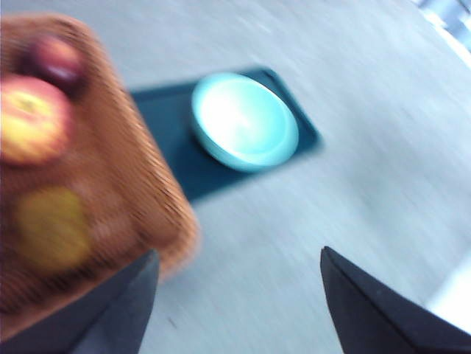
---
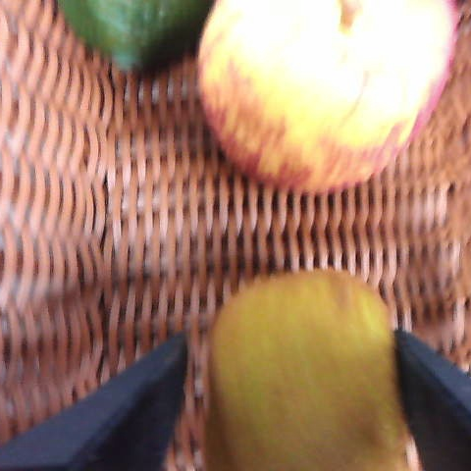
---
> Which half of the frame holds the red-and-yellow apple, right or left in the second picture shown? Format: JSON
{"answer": "right"}
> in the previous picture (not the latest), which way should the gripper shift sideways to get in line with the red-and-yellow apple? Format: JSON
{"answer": "left"}
